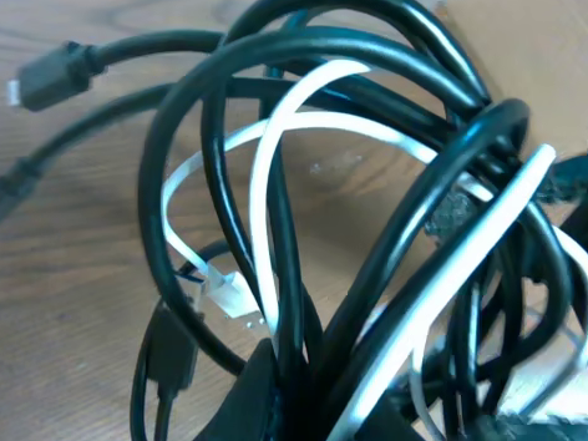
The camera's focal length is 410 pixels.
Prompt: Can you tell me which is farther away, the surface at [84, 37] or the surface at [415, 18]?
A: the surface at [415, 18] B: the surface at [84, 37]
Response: B

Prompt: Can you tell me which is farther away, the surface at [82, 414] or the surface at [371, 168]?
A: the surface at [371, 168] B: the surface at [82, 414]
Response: A

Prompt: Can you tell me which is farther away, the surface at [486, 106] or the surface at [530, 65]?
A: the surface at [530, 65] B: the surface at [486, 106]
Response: A

